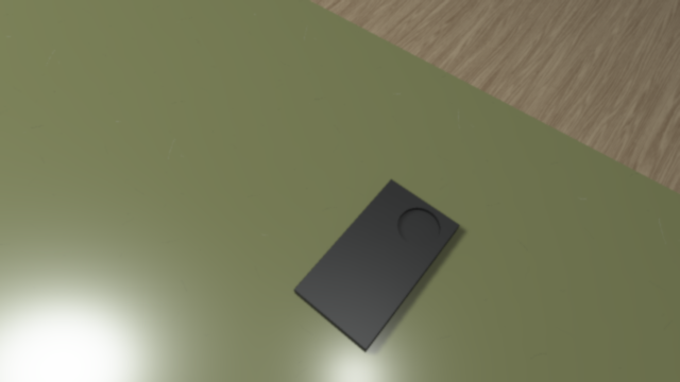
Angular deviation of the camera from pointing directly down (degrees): 29
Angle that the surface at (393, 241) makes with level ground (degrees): 0
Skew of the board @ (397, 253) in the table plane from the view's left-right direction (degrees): 51
